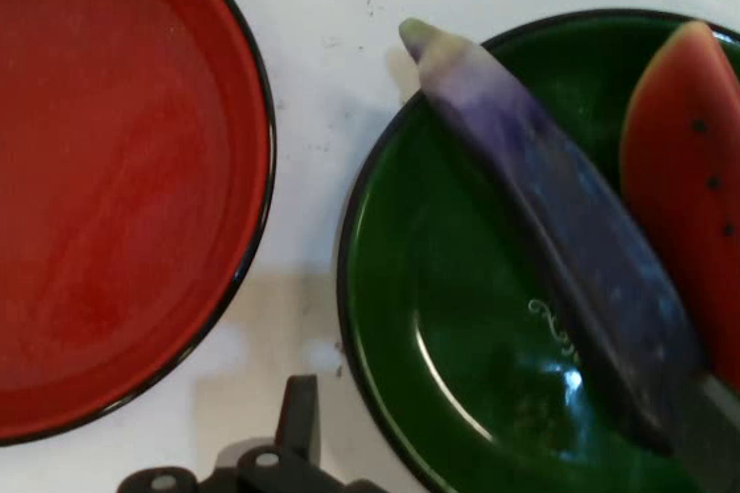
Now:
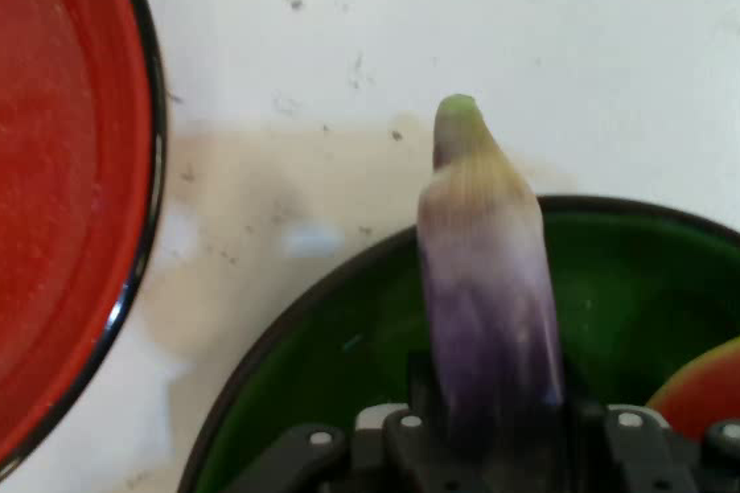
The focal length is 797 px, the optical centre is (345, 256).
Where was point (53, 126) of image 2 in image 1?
[191, 100]
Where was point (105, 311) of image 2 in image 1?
[261, 184]
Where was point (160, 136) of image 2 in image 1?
[260, 73]
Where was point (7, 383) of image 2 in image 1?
[213, 260]
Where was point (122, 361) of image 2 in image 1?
[277, 234]
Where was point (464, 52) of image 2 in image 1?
out of view
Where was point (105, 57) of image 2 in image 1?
[211, 42]
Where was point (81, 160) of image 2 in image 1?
[214, 114]
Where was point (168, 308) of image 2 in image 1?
[295, 193]
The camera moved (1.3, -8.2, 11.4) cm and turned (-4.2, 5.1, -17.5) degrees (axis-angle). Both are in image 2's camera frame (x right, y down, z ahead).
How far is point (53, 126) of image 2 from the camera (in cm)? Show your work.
In image 1: (191, 100)
Lens distortion: small
With the camera's turn undone = (191, 100) rotated by (4.2, -5.1, 17.5) degrees = (179, -16)
Parallax in y = -16 - 126 = -142 px
Pixels from centre = -16 - 256 = -272 px
Depth = (focal length · move down - pixels from centre · move ahead) / parallax = (797 · (-8.2) - (-272) · 11.4) / (-142) = (-6535.4 - (-3100.8)) / (-142) = -3434.6 / (-142) = 24.2 cm
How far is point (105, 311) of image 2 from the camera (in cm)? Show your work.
In image 1: (261, 184)
Lens distortion: small
With the camera's turn undone = (261, 184) rotated by (4.2, -5.1, 17.5) degrees = (223, 91)
Parallax in y = 91 - 311 = -220 px
Pixels from centre = 91 - 256 = -165 px
Depth = (focal length · move down - pixels from centre · move ahead) / parallax = (797 · (-8.2) - (-165) · 11.4) / (-220) = (-6535.4 - (-1881)) / (-220) = -4654.4 / (-220) = 21.2 cm
